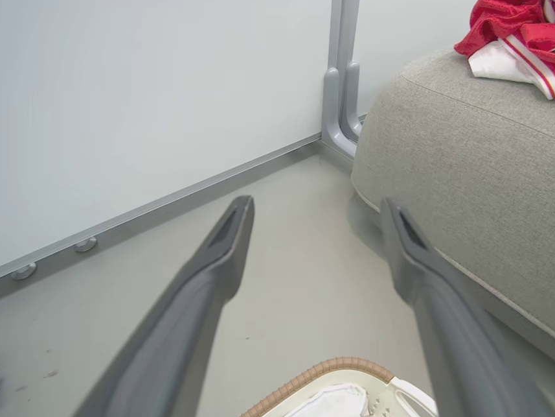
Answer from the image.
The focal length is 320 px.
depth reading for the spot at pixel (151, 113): 515 millimeters.
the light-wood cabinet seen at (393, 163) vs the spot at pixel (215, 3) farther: Not in frame.
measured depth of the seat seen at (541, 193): 313 millimeters.
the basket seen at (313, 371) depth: 326 millimeters.
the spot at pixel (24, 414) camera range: 440 millimeters.
